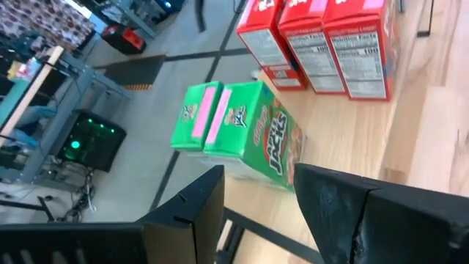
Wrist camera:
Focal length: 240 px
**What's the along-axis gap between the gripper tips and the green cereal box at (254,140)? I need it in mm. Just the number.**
94

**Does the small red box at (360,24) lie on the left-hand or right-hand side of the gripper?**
right

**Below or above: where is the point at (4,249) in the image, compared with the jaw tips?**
Below.

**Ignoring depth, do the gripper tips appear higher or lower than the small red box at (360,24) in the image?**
Lower.

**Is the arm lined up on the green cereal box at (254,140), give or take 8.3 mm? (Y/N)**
N.

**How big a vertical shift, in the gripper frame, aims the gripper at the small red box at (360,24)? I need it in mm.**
up: 73

